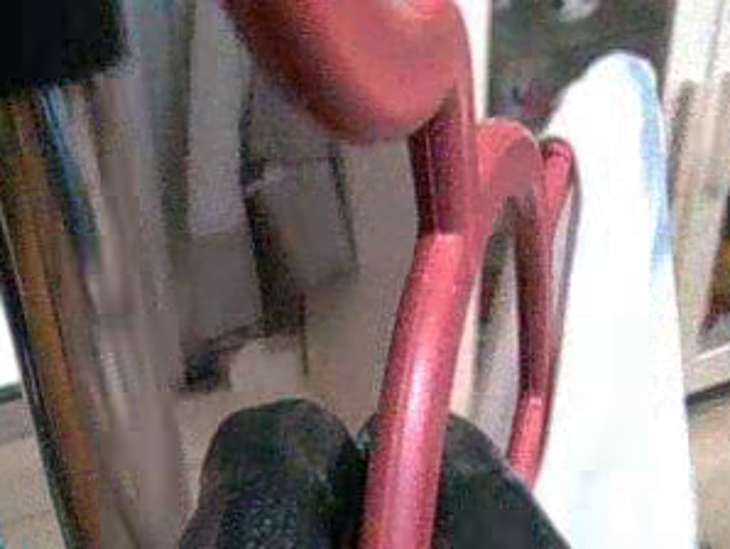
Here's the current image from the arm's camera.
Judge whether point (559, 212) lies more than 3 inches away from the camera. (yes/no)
Yes.
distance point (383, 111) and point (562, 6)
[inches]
41.9 inches
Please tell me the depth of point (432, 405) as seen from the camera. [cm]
It's about 7.6 centimeters away.
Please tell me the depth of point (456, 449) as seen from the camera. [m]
The camera is 0.082 meters from point (456, 449).
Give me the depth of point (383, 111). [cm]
It's roughly 6.6 centimeters from the lens.
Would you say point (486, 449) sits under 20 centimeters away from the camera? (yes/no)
Yes.
